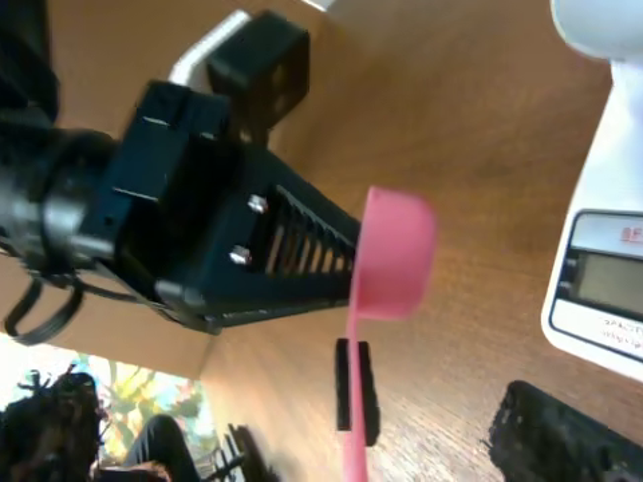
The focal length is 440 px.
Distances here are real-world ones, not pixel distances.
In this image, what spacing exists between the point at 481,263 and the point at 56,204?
23.5cm

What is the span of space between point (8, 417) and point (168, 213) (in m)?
0.080

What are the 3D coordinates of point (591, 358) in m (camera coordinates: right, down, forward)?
(0.112, 0.049, 0.184)

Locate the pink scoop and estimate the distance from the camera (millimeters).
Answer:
(395,268), 138 millimeters

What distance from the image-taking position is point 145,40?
817 millimetres

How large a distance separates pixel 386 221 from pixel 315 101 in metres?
0.661

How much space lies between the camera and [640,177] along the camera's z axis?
0.181m

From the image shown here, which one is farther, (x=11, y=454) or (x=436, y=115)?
(x=436, y=115)

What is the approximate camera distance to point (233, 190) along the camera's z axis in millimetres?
158

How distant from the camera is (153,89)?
0.140 metres

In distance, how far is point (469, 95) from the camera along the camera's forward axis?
350mm

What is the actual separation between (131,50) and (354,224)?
0.826 metres

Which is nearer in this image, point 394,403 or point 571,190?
point 571,190

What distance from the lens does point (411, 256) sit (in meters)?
0.138

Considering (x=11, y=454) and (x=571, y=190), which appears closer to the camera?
(x=11, y=454)

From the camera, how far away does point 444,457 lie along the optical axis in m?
0.254

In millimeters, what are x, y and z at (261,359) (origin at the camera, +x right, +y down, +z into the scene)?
(-80, 158, 578)

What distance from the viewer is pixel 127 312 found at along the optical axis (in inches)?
32.54
